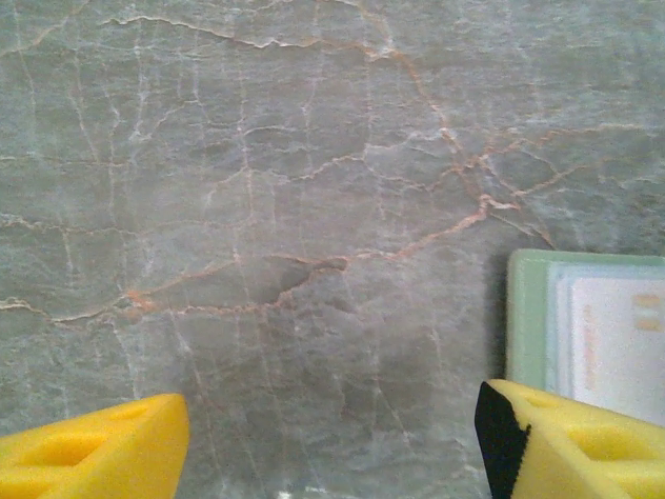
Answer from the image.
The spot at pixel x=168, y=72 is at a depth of 14 cm.
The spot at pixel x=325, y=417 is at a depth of 14 cm.
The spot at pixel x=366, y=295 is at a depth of 14 cm.
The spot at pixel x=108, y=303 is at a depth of 13 cm.
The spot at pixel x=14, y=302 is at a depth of 13 cm.
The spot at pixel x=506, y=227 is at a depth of 15 cm.
